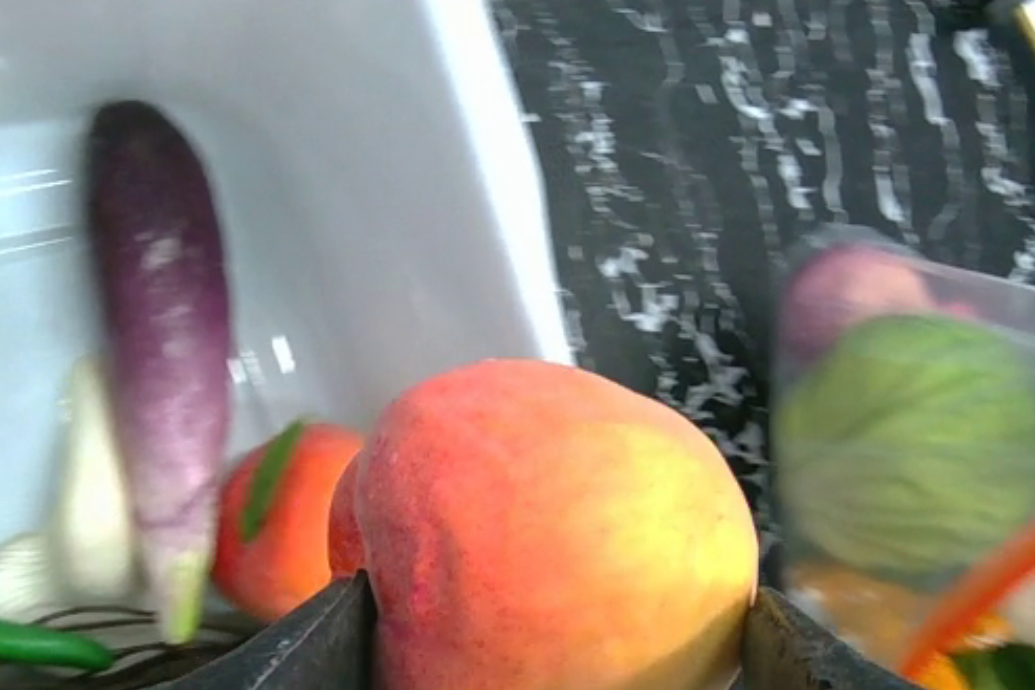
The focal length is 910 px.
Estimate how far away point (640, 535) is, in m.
0.124
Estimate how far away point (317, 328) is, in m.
0.333
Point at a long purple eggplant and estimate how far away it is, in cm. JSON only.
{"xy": [156, 227], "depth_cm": 27.9}
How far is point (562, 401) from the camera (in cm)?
13.3
